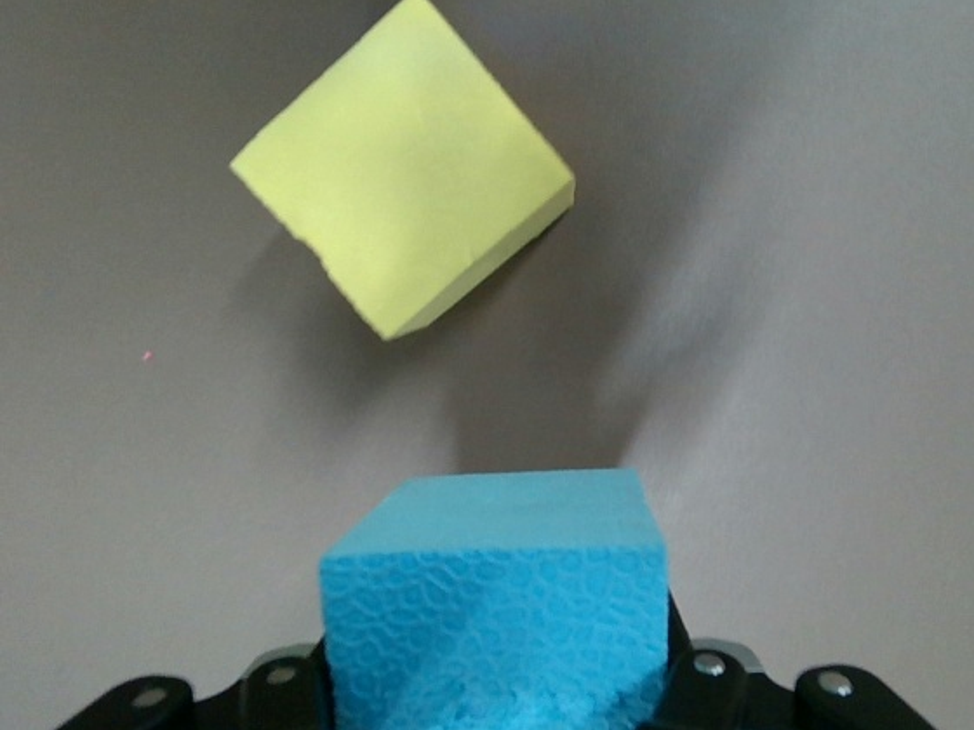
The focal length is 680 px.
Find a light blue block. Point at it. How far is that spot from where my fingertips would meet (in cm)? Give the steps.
Where the fingertips would meet: at (516, 605), depth: about 16.4 cm
Light blue block: at (496, 602), depth: about 11.0 cm
Forward = object depth - fingertip depth = 11.0 - 16.4 = -5.4 cm
Right of the fingertips: about 0.0 cm
Down from the fingertips: about -2.0 cm
Distance = sqrt(forward^2 + right^2 + down^2) = sqrt((-5.4)^2 + 0.0^2 + (-2.0)^2) = 5.8 cm
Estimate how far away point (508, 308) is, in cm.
22.3
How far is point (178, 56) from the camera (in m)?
0.215
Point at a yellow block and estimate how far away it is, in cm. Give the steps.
Position in the image: (404, 165)
Edge pixels: (316, 252), (502, 89)
Size in pixels = sqrt((502 - 316)^2 + (252 - 89)^2) = 247 px
True size: about 6.0 cm
Distance from the camera = focal length * true size / size in pixels = 680 * 6.0 / 247 = 16.5 cm
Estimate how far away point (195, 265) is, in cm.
22.3
